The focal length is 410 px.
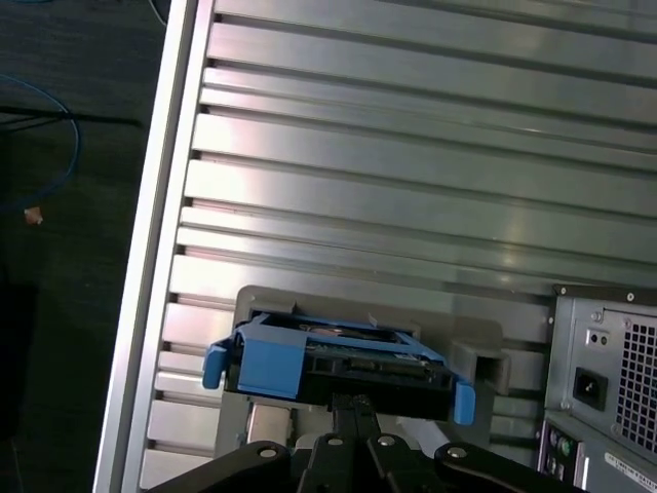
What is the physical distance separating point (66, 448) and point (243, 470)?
1.345m

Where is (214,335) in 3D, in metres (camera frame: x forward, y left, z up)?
(0.329, 0.093, -0.068)

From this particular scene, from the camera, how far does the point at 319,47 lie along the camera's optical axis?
13.36 inches

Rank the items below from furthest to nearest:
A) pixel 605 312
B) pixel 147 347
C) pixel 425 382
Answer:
pixel 147 347
pixel 605 312
pixel 425 382

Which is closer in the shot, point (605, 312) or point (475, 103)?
point (605, 312)

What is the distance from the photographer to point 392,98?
0.340 metres

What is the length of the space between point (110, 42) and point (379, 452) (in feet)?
4.606

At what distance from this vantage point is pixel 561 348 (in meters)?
0.324

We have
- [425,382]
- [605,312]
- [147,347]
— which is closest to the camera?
[425,382]

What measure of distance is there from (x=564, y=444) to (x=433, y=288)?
14.6 centimetres

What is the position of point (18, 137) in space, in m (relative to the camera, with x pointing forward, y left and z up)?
(1.147, 0.885, 0.325)

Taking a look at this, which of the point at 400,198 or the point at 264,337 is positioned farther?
the point at 400,198

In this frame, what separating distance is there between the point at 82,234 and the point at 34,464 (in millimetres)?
652

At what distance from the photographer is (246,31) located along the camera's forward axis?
0.339 metres

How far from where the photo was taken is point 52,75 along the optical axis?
1160mm

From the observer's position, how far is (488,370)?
1.004 ft

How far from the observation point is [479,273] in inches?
13.26

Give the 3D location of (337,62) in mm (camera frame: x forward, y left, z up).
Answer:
(339, -7, 158)

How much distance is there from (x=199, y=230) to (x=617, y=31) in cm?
39.3

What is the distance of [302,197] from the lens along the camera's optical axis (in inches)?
13.21

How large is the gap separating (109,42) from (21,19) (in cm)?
26.1

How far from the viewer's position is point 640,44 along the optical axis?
0.345 metres

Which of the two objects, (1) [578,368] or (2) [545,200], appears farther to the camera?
(2) [545,200]
